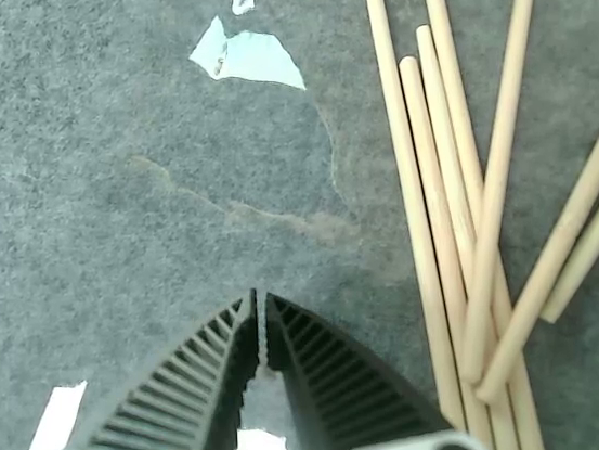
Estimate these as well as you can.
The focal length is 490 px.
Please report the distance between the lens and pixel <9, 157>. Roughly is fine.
About 19 cm

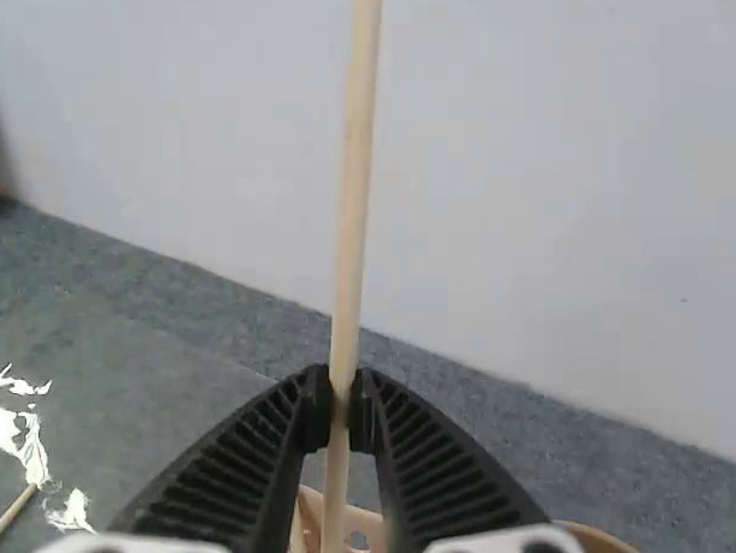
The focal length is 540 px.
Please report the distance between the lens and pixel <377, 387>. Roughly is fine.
About 12 cm

